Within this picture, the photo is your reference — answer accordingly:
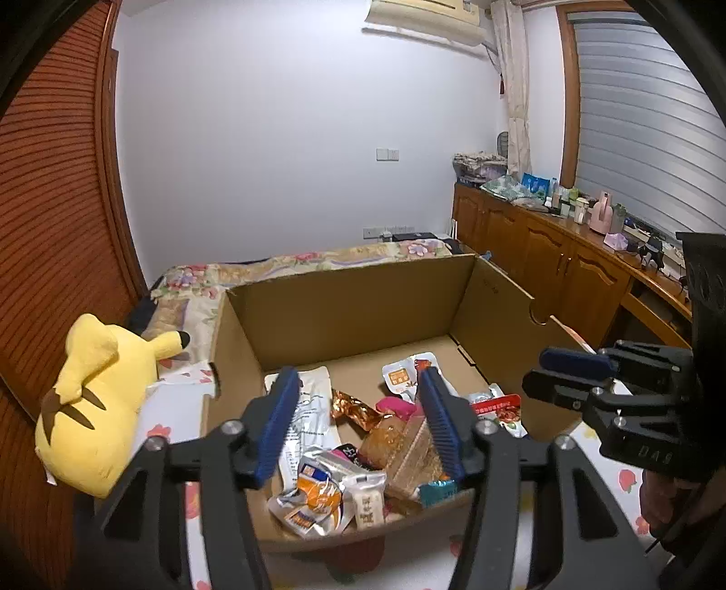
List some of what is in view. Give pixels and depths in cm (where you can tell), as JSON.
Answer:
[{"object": "copper foil packet", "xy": [351, 408], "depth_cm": 27.4}, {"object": "yellow plush toy", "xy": [100, 400]}, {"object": "open cardboard box", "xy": [358, 299], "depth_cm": 32.2}]

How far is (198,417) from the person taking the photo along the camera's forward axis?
269mm

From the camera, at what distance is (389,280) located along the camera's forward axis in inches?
12.67

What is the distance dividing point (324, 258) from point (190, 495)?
45.31 inches

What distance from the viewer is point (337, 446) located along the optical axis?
0.25m

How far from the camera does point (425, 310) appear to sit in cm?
36.0

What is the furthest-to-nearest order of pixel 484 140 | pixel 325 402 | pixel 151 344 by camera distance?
pixel 484 140 > pixel 151 344 > pixel 325 402

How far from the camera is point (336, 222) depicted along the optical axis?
2025 mm

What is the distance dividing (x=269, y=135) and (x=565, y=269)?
6.433 feet

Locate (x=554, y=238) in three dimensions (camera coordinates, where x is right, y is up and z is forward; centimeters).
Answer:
(105.6, 34.1, 122.7)

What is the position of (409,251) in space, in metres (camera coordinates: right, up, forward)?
(0.244, 0.249, 1.352)

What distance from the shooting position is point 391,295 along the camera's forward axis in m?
0.33

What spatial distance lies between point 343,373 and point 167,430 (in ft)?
0.78

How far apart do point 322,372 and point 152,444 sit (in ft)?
0.88

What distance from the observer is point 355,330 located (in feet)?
1.12

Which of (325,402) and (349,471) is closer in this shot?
(349,471)

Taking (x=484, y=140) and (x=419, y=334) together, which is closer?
(x=419, y=334)

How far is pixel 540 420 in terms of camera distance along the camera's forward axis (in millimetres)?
231
